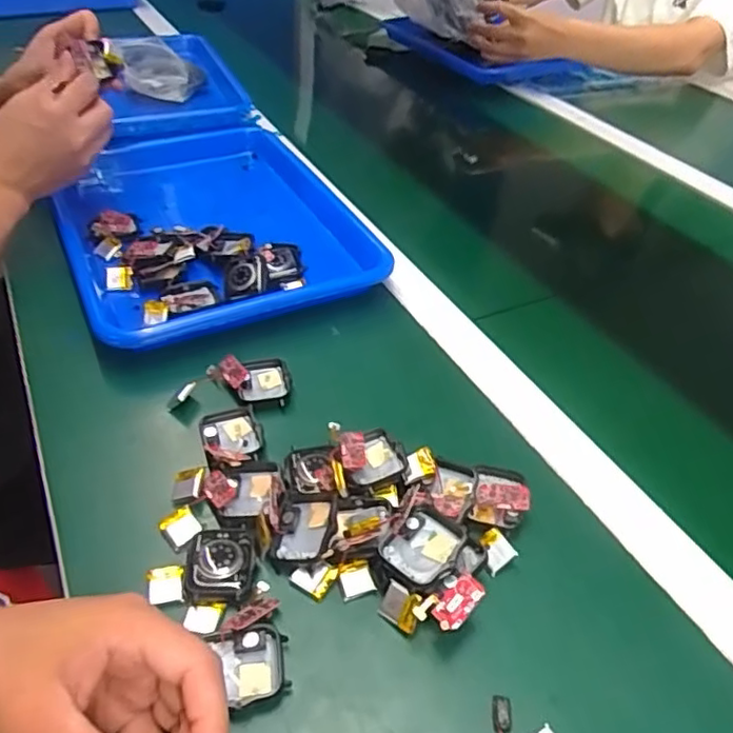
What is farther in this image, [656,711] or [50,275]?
[50,275]

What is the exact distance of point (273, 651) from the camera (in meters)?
0.325

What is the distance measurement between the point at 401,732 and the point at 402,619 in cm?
5.1

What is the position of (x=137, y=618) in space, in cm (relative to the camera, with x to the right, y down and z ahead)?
(-9.4, 10.3, 26.3)

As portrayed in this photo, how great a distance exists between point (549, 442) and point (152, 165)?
1.687ft

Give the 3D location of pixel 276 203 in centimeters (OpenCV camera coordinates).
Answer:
(-9.3, -16.8, 66.3)

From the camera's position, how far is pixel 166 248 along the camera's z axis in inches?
21.53

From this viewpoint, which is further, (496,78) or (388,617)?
(496,78)

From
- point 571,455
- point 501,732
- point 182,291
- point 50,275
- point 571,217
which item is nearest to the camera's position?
point 501,732

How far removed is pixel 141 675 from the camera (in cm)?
26.9

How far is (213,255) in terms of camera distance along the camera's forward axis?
0.547 metres

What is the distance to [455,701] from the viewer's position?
31.5cm

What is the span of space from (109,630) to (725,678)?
0.976 ft

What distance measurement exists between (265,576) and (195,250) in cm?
30.7

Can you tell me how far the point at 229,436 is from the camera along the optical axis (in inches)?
16.96

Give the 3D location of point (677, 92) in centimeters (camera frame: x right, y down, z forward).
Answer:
(50.5, -44.5, 104.3)

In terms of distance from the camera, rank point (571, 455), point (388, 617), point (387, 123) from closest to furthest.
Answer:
1. point (388, 617)
2. point (571, 455)
3. point (387, 123)

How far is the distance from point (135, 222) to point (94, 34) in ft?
0.645

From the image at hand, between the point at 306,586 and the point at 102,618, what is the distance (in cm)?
12.0

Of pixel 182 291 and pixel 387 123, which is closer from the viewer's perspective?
pixel 182 291

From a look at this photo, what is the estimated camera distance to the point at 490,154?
1.019 metres

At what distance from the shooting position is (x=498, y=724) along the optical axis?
0.306m

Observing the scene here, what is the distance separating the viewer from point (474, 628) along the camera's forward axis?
340mm
